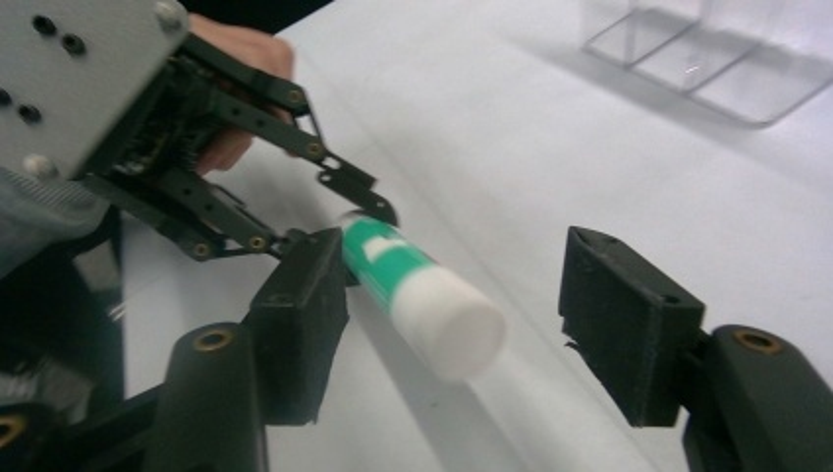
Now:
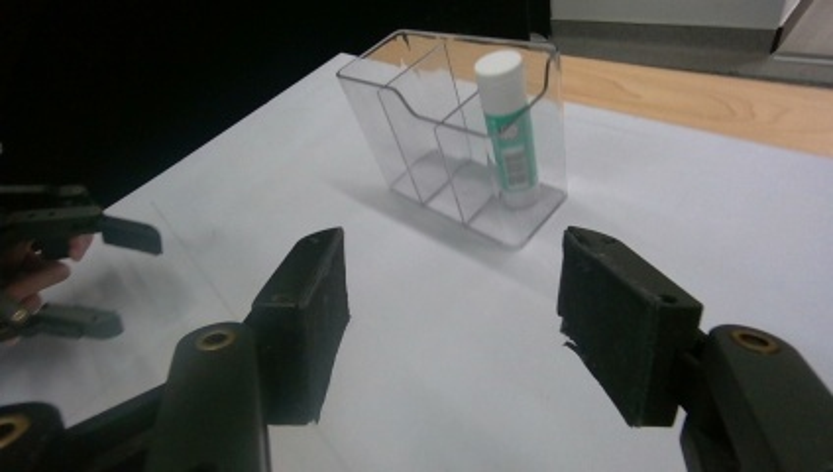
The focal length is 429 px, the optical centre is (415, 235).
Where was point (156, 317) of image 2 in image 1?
hidden
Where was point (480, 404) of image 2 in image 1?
[704, 287]
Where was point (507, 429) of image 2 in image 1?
[742, 319]
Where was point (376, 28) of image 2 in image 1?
out of view
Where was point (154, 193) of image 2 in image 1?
[300, 35]
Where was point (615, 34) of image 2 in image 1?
out of view
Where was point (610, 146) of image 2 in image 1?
out of view
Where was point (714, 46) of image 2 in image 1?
out of view
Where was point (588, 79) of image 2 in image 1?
out of view
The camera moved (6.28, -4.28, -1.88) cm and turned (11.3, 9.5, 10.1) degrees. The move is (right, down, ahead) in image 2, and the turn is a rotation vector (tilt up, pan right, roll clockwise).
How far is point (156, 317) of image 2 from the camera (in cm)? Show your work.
In image 1: hidden, so can't triangulate
Estimated depth ≈ 31.9 cm
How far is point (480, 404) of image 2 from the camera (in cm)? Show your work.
In image 1: (704, 287)
Lens distortion: small
With the camera's turn undone = (704, 287) rotated by (-11.3, -9.5, -10.1) degrees = (629, 323)
Parallax in x = 629 - 480 = 149 px
Pixels from centre = 629 - 415 = 214 px
Depth = (focal length · move right - pixels from centre · move ahead) / parallax = (429 · 6.28 - 214 · (-1.88)) / 149 = (2694.12 - (-402.32)) / 149 = 3096.44 / 149 = 20.8 cm
